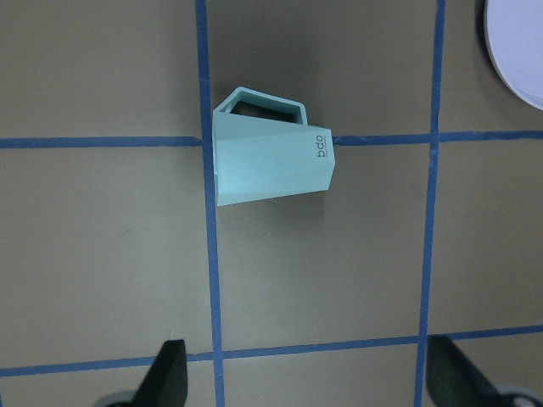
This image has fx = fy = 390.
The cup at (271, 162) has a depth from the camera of 336 mm.
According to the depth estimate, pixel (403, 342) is 471 mm from the camera.
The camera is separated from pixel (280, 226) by 424 mm.
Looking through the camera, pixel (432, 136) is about 425 mm away.
